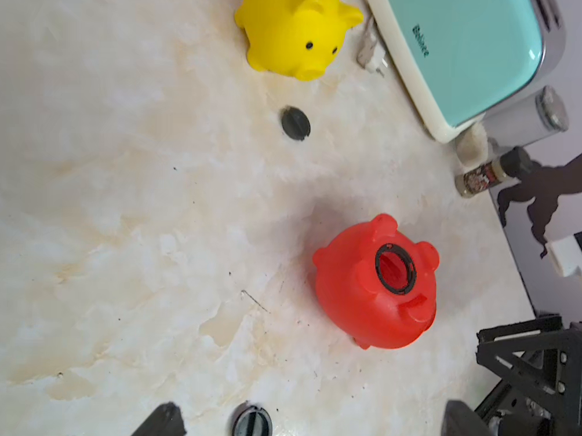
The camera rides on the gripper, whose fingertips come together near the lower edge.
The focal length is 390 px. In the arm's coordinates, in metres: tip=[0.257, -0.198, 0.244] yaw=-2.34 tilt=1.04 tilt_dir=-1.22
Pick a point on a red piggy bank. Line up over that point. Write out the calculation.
Red piggy bank: pixel (374, 282)
Going straight down, the gripper lands at: (105, 404)
Offset right in the picture ≈ 0.173 m
Offset up in the picture ≈ 0.085 m
Picture right, in the arm's axes = (cos(yaw), sin(yaw)) = (cos(-2.34), sin(-2.34)) = (-0.696, -0.718)
Picture up, in the arm's axes = (-sin(yaw), cos(yaw)) = (0.718, -0.696)
Move = offset right × picture right + offset up × picture up = 0.173 × (-0.696, -0.718) + 0.085 × (0.718, -0.696) = (-0.059, -0.183) m
Target = tip + move = (0.257, -0.198) + (-0.059, -0.183) = (0.198, -0.381) m
Length of the move = √((-0.059)² + (-0.183)²) = 0.192 m
Lined up before the move (within 0.02 m)? 0.192 ≥ 0.02, so no
